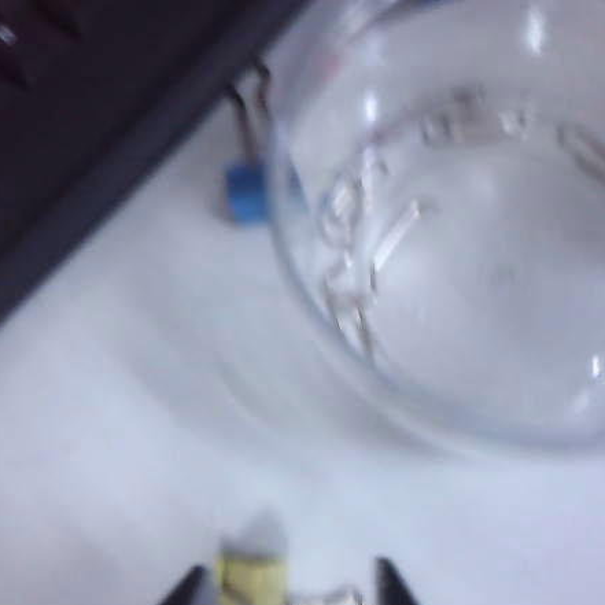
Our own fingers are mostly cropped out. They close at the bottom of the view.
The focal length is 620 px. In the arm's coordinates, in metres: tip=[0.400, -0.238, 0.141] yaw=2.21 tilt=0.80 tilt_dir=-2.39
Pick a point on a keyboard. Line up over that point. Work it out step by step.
Keyboard: at (44, 103)
Spot straight below the gripper: (344, 556)
Error right in the image: about -0.077 m
Error up in the image: about 0.109 m
Image right, in the arm's axes = (cos(yaw), sin(yaw)) = (cos(2.21), sin(2.21)) = (-0.597, 0.803)
Image up, in the arm's axes = (-sin(yaw), cos(yaw)) = (-0.803, -0.597)
Move = error right * image right + error up * image up = -0.077 * (-0.597, 0.803) + 0.109 * (-0.803, -0.597) = (-0.042, -0.127) m
Goal = tip + move = (0.400, -0.238) + (-0.042, -0.127) = (0.358, -0.365) m
Distance to move = sqrt((-0.042)^2 + (-0.127)^2) = 0.134 m
Lined up already (within 0.02 m)? 0.134 >= 0.02, so no
